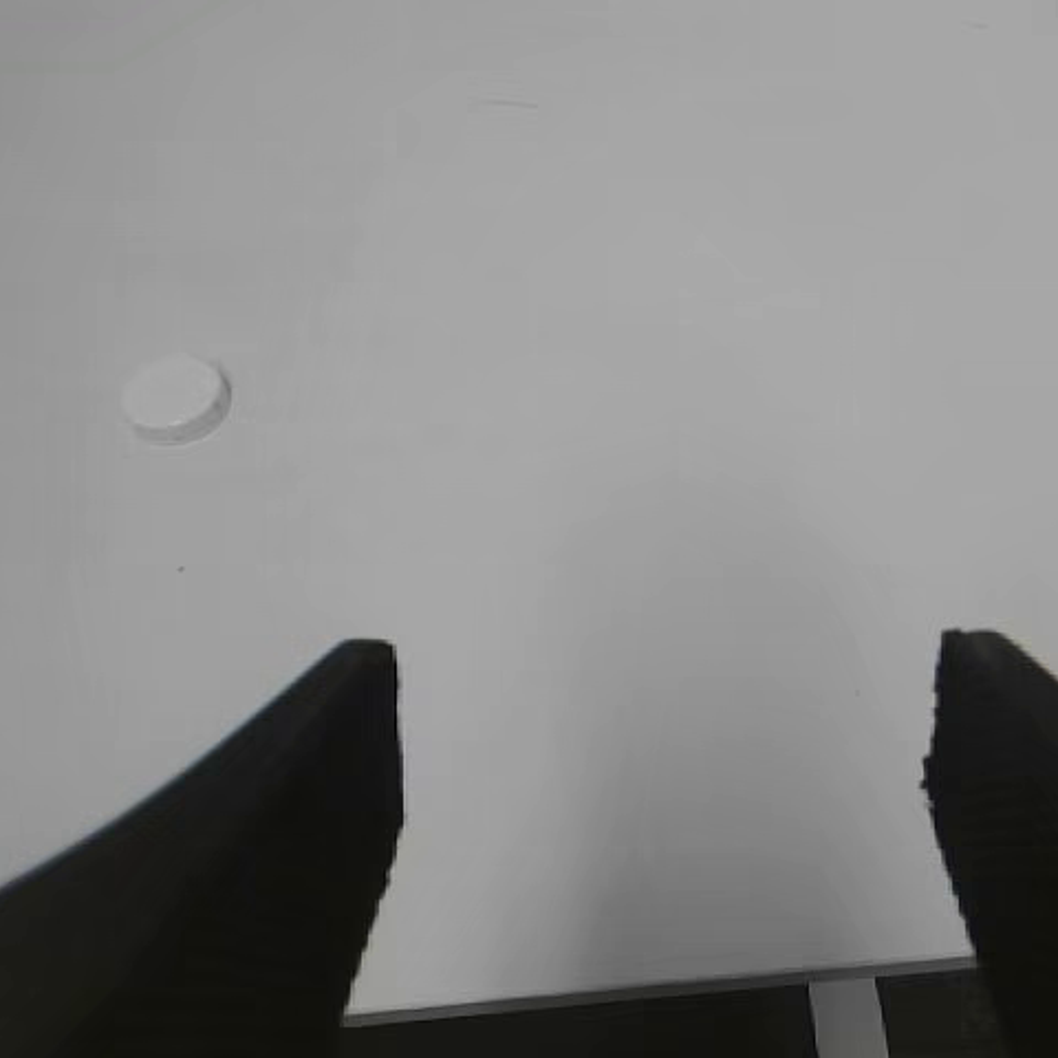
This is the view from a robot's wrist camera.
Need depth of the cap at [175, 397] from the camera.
roughly 0.449 metres
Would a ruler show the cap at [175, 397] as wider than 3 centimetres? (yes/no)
yes
